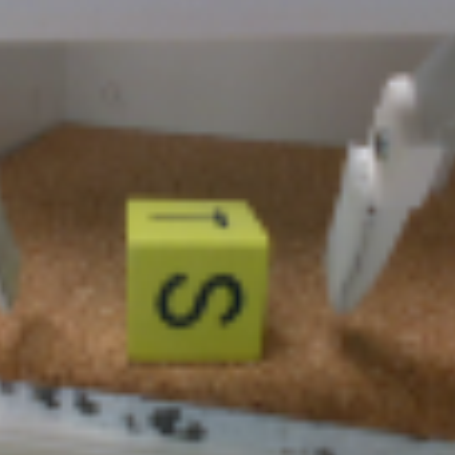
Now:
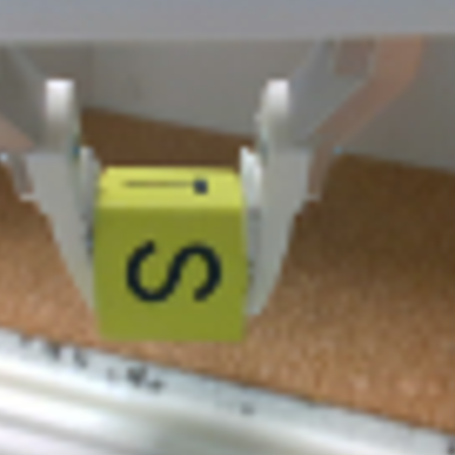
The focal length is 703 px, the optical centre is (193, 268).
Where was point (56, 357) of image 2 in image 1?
[53, 406]
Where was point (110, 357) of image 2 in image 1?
[125, 399]
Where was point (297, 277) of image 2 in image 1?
hidden
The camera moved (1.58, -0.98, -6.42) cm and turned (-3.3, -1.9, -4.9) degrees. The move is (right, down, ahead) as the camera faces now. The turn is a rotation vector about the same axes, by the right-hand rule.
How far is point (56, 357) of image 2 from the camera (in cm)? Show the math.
Same point in image 1: (53, 406)
Lens distortion: small
With the camera's turn undone = (53, 406) rotated by (3.3, 1.9, 4.9) degrees = (69, 352)
Disparity in x = 69 - 56 = 13 px
Pixels from centre = 69 - 193 = -124 px
Depth = (focal length × move right - pixels from centre × move ahead) / disparity = (703 × 1.58 - (-124) × (-6.42)) / 13 = (1110.74 - 796.08) / 13 = 314.66 / 13 = 24.2 cm
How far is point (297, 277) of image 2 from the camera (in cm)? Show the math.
Same point in image 1: hidden, so can't triangulate
Depth by eye ≈ 30.4 cm
